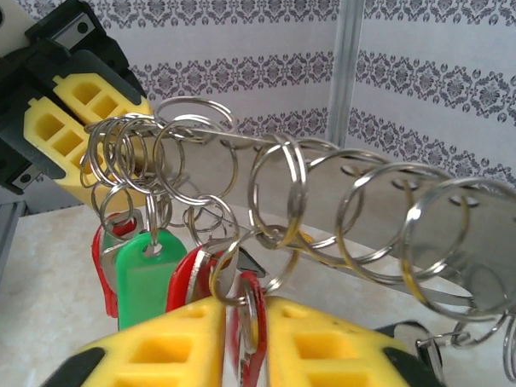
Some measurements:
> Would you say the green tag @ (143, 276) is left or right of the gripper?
left
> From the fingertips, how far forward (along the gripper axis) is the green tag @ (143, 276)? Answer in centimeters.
1.1 cm
